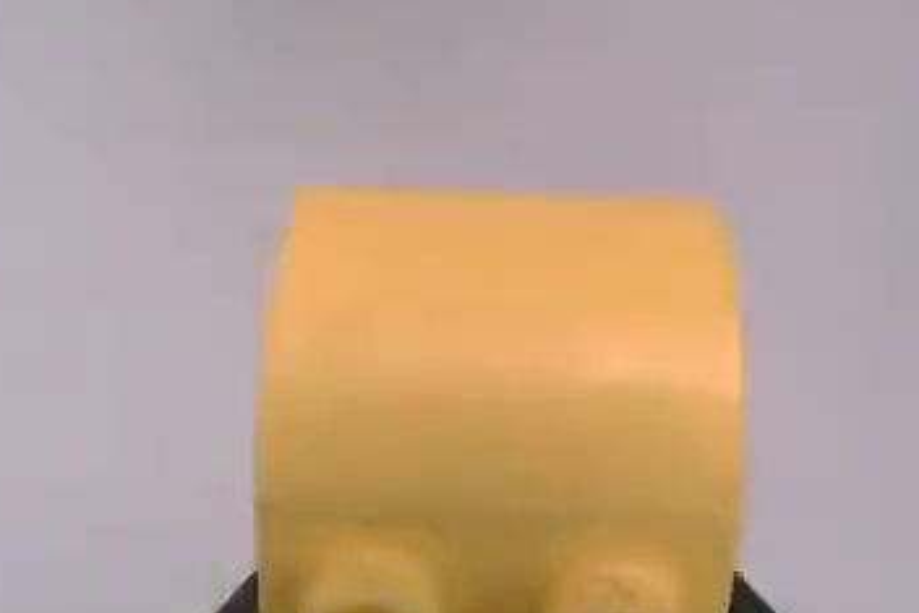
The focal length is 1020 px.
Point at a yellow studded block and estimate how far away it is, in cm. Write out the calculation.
Location: (499, 410)
Opposite edges: (259, 521), (737, 521)
Span in the image = 737 - 259 = 478 px
True span ≈ 3.1 cm
Depth = focal length * true span / span in the image = 1020 * 3.1 / 478 = 6.6 cm
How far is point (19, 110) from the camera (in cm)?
31.9
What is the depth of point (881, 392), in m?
0.296
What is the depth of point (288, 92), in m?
0.327
